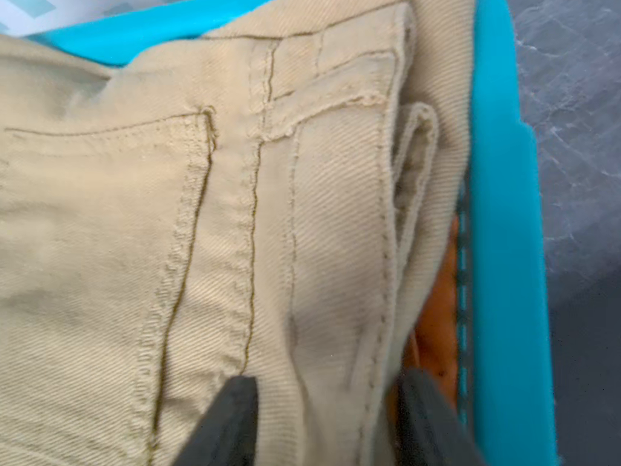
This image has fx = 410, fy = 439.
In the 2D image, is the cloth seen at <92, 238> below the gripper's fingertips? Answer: No.
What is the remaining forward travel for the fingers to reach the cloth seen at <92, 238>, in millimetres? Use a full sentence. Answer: Along where the gripper points, the separation between its tips and the cloth seen at <92, 238> is 74 millimetres.
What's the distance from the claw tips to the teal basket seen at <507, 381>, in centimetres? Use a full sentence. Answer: From the fingertips, the distance to the teal basket seen at <507, 381> comes to 4.1 centimetres.
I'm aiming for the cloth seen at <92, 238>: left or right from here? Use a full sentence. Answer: With respect to the fingers, the cloth seen at <92, 238> is located on the left.
